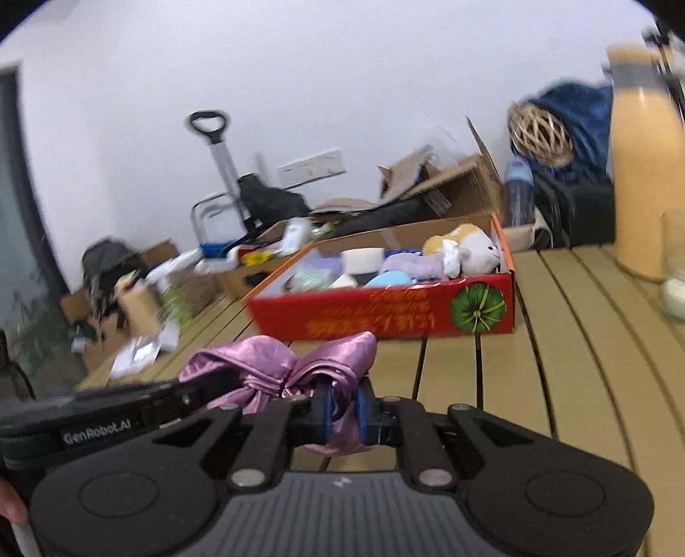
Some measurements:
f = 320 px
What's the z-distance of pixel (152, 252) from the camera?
Approximately 1448 mm.
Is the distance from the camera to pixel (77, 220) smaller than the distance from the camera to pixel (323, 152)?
No.
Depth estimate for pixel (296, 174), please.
Approximately 1106 mm.
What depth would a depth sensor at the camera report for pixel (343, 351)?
Approximately 134 mm.
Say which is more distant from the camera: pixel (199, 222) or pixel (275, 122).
Pixel (199, 222).
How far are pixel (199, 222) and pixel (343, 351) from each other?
Approximately 1440 mm.
